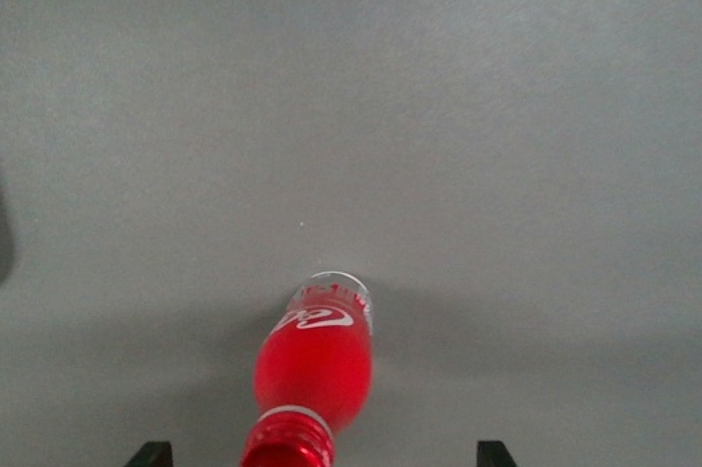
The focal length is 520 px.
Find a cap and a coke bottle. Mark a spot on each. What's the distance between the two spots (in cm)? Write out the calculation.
Cap: pixel (287, 459), depth ~ 15.0 cm
Coke bottle: pixel (314, 363), depth ~ 20.0 cm
Gap in the image plane ~ 2.0 cm
Depth gap = 20.0 - 15.0 = 5.0 cm
Distance = sqrt(gap in the image plane**2 + depth gap**2) = sqrt(2.0**2 + 5.0**2) = 5.4 cm
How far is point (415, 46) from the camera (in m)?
0.289
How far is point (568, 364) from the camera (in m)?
0.324
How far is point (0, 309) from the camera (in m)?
0.321
